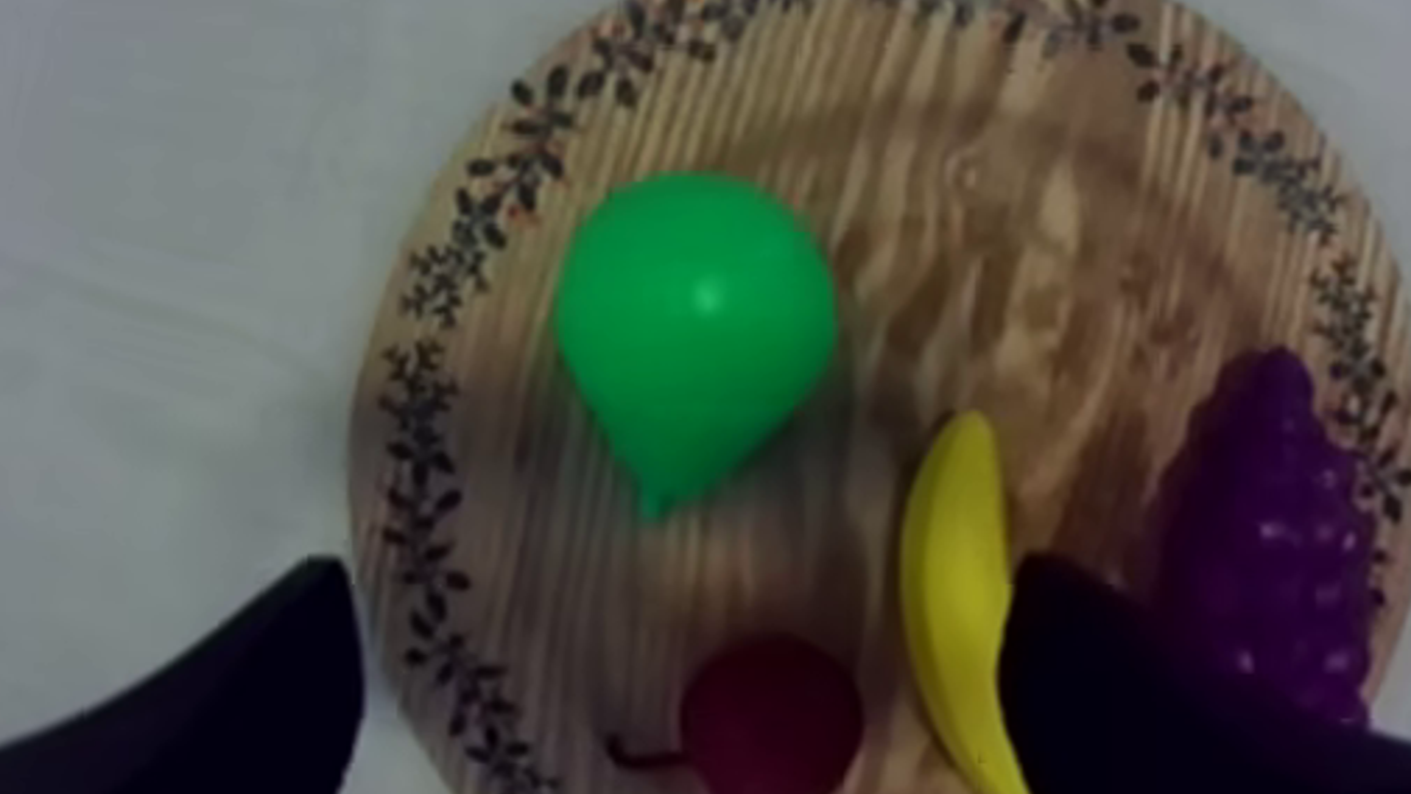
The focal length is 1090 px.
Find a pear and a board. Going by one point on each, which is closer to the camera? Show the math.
Pear: pixel (694, 317), depth ≈ 24.6 cm
Board: pixel (1043, 174), depth ≈ 29.2 cm
Depths: 24.6 < 29.2
Answer: pear
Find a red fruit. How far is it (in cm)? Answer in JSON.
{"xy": [769, 725], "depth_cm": 26.9}
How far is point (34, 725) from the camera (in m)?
0.351
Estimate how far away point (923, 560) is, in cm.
27.8
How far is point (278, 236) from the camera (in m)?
0.324
